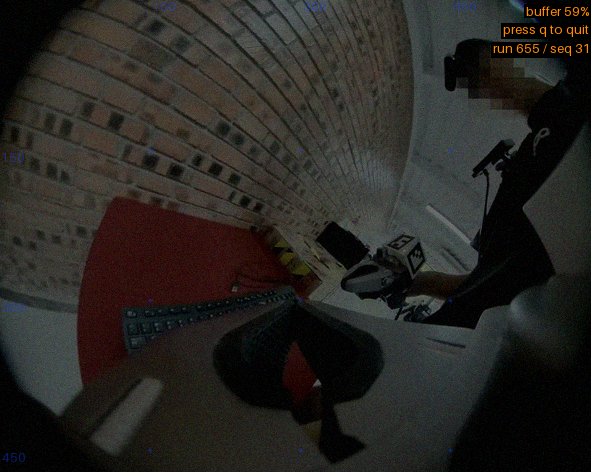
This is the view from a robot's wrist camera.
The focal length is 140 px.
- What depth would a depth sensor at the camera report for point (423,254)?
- 23.3 centimeters
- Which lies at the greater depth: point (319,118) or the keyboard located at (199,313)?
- point (319,118)
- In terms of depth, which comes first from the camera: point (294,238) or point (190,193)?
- point (190,193)
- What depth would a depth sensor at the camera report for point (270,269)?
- 51.7 centimeters
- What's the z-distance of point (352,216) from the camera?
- 153.2 centimeters
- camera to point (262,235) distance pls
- 76.2 centimeters
